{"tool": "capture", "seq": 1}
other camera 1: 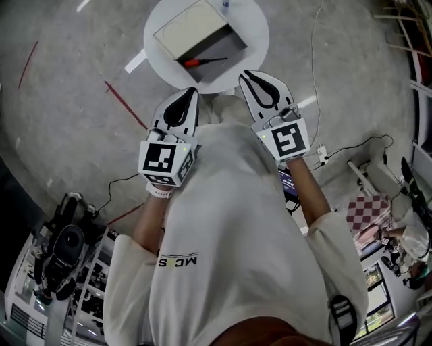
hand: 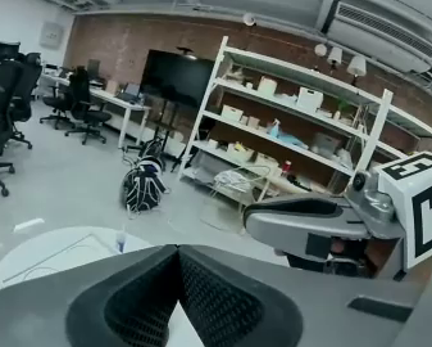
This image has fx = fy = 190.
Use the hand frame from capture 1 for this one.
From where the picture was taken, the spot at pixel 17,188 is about 3.5 feet away.
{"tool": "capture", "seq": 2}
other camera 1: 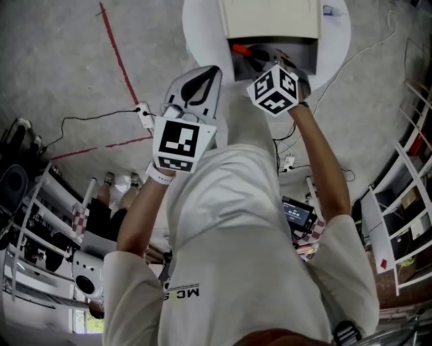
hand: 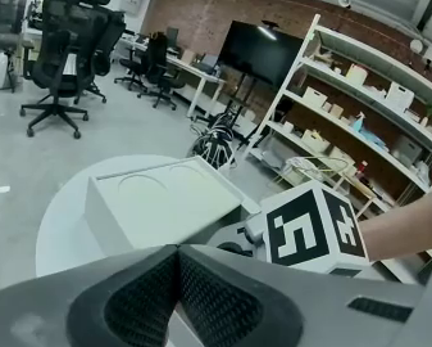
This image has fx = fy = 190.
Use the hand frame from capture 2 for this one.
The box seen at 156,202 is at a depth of 0.9 feet.
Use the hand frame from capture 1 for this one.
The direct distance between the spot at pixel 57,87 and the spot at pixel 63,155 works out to 5.9 feet.
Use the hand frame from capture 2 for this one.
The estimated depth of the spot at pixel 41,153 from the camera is 3.2 feet.
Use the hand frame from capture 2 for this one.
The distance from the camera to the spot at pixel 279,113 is 8.3 feet.
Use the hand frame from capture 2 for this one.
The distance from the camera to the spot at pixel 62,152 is 3.6 feet.
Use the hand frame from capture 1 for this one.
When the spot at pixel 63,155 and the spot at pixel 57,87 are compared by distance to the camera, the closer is the spot at pixel 63,155.
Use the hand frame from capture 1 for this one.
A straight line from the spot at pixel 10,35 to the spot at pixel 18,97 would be 9.6 feet long.
